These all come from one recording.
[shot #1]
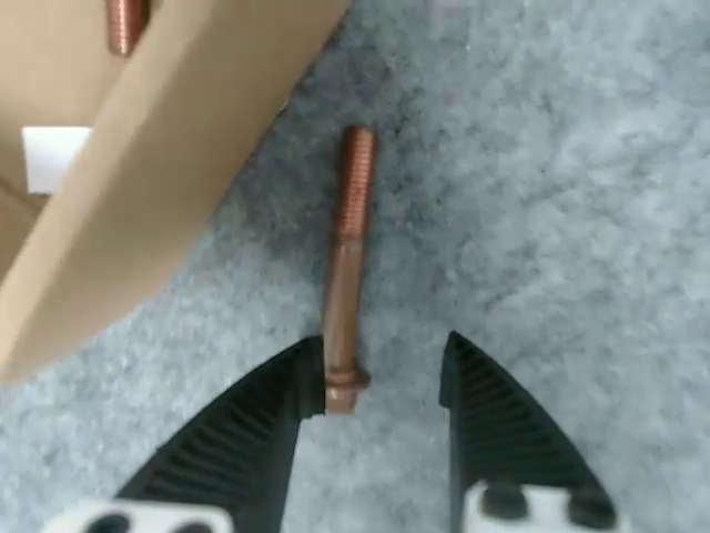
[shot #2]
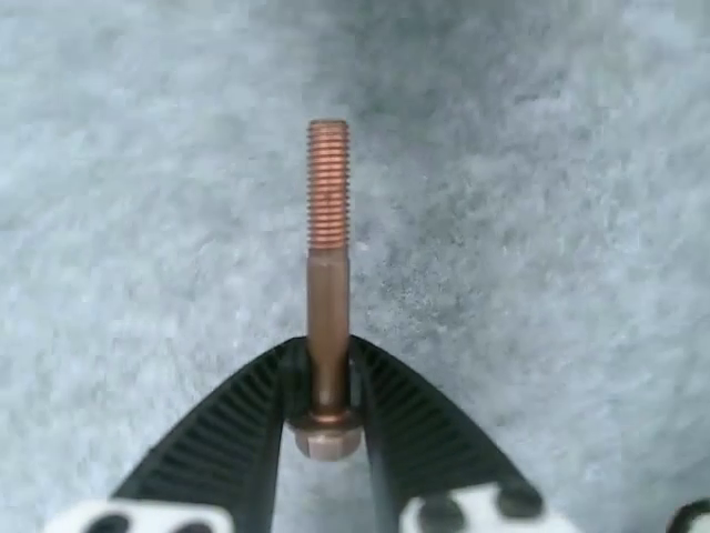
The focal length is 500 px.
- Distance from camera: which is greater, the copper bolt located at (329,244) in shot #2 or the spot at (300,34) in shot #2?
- It's the spot at (300,34) in shot #2.
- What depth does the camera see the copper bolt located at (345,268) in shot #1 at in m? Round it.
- It's 0.13 meters away.
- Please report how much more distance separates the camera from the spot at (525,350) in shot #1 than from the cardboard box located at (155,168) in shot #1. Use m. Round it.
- The gap is 0.05 meters.
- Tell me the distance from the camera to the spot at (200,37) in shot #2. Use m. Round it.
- Depth: 0.18 meters.
